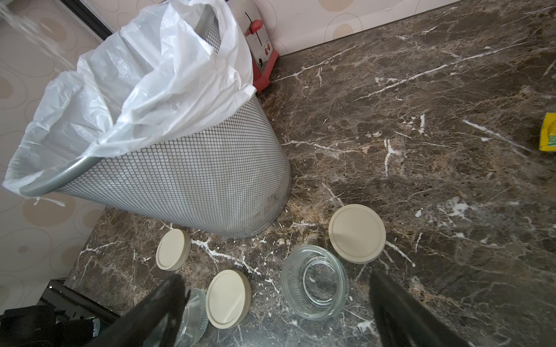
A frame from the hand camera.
What's the fingertip-to-target distance if the target is the round cream lid located at (x=356, y=227) (cm)?
Answer:
Roughly 22.9 centimetres
